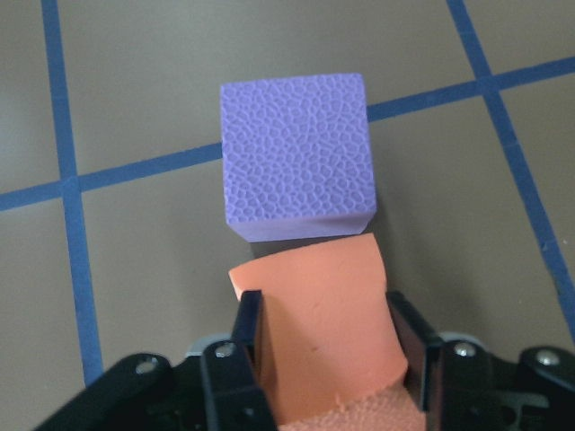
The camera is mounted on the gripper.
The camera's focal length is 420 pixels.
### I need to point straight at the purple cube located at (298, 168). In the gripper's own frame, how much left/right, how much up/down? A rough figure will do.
left: 1 cm; up: 5 cm

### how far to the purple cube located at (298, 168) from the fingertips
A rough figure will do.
6 cm

